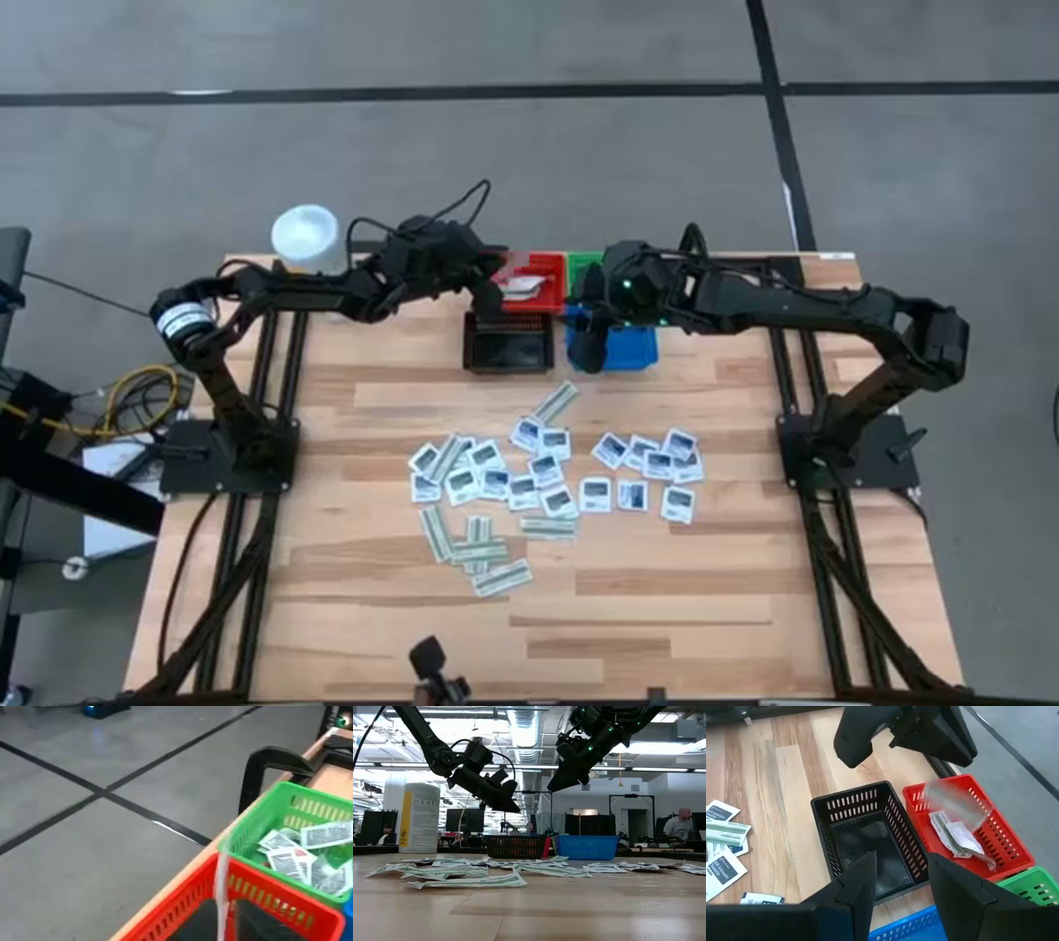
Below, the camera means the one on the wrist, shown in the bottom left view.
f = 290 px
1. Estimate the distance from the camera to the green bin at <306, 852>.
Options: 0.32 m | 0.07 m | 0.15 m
0.32 m
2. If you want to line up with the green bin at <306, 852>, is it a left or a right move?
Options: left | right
right
